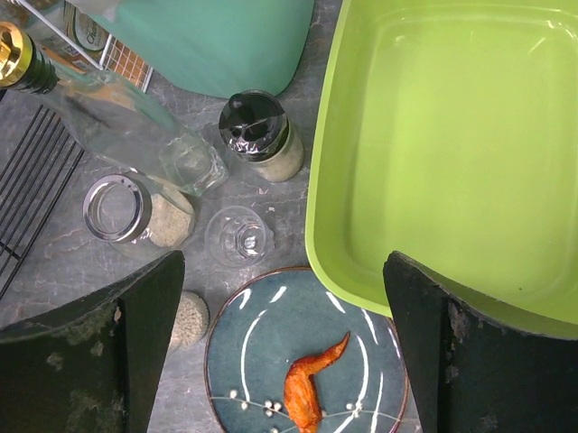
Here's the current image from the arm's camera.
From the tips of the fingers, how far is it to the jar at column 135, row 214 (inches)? 9.3 in.
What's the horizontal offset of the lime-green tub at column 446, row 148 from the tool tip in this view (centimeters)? Right: 17.9 cm.
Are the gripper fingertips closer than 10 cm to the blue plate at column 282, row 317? No.
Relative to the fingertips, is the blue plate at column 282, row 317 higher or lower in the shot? Lower.
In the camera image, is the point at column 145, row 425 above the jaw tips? No.
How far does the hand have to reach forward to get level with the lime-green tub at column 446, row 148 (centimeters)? 21.9 cm.
